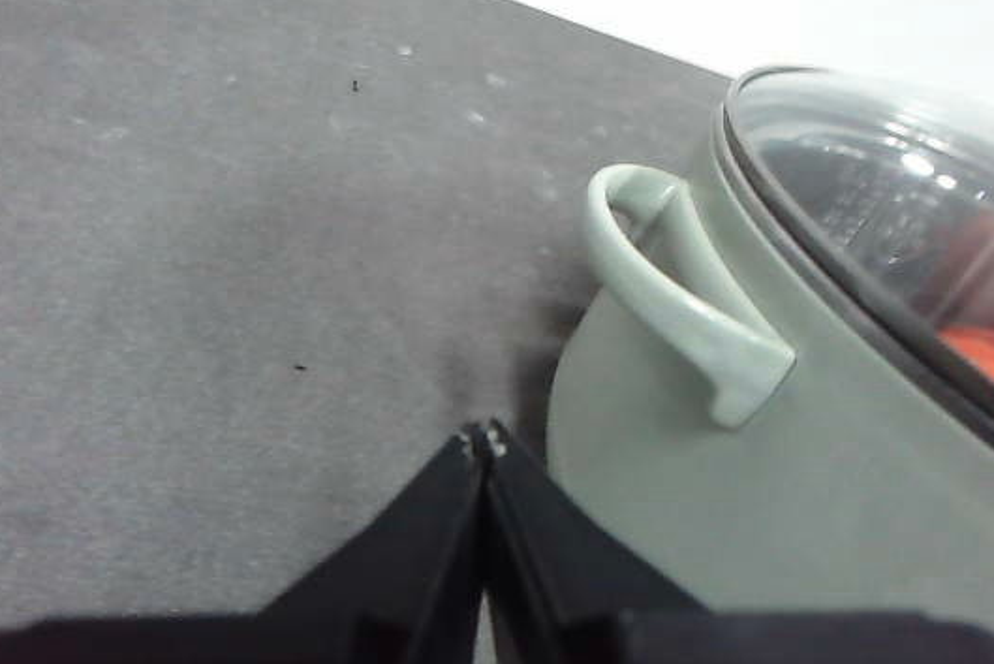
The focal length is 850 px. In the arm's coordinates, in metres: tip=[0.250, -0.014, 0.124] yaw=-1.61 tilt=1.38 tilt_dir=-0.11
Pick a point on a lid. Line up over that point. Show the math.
Lid: pixel (929, 200)
Where the gripper would land: below the picture
Gap right in the picture ~ 0.176 m
Gap up in the picture ~ 0.190 m
Picture right, in the arm's axes = (cos(yaw), sin(yaw)) = (cos(-1.61), sin(-1.61)) = (-0.039, -0.999)
Picture up, in the arm's axes = (-sin(yaw), cos(yaw)) = (0.999, -0.039)
Move = gap right * picture right + gap up * picture up = 0.176 * (-0.039, -0.999) + 0.190 * (0.999, -0.039) = (0.183, -0.183) m
Goal = tip + move = (0.250, -0.014) + (0.183, -0.183) = (0.433, -0.197) m
Length of the move = sqrt(0.183**2 + (-0.183)**2) = 0.259 m
Lined up to begin with (within 0.02 m)? 0.259 >= 0.02, so no
